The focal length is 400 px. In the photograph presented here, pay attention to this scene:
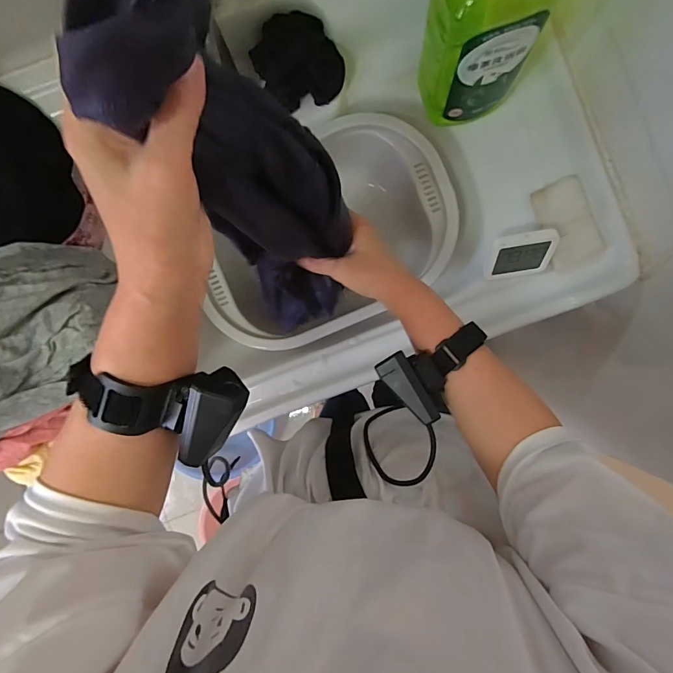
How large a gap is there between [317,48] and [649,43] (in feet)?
1.158

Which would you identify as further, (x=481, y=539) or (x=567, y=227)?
(x=567, y=227)

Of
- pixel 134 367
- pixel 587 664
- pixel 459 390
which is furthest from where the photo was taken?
pixel 459 390

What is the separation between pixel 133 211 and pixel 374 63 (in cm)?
44.5

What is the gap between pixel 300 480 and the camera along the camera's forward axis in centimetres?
39.1

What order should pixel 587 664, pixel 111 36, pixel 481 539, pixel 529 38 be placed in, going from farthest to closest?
1. pixel 529 38
2. pixel 481 539
3. pixel 587 664
4. pixel 111 36

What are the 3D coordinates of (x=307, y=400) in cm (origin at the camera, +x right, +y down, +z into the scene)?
(-3.4, 8.3, 50.7)

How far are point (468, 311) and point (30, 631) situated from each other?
19.31 inches

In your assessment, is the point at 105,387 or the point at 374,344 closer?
the point at 105,387

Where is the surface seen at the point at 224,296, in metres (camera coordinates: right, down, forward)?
(-0.154, -0.054, 0.573)

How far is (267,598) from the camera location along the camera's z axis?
0.240 metres

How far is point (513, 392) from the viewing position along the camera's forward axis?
32.1 cm

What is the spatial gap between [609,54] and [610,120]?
65 mm

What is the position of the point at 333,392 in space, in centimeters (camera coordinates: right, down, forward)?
(-0.2, 7.3, 51.0)

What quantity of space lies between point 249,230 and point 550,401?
36.21 inches

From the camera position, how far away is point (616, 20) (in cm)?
42.3

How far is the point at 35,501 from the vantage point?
0.263m

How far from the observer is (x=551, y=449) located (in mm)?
286

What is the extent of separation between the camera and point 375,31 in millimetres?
505

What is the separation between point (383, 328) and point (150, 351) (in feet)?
1.103

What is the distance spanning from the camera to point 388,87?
0.535 meters

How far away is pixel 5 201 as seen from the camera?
49.3 cm
